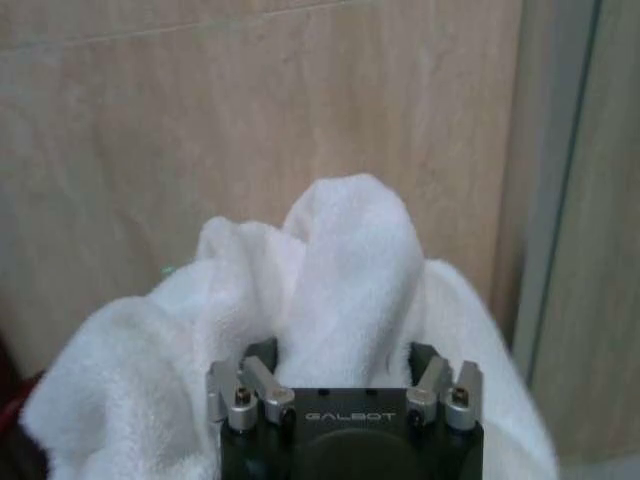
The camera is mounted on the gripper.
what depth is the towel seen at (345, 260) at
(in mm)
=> Around 207 millimetres.
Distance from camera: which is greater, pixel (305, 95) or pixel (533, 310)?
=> Pixel (533, 310).
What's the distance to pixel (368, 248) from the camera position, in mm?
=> Around 202 millimetres.
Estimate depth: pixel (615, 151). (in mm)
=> Around 280 millimetres.
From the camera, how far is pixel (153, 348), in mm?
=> Around 174 millimetres.
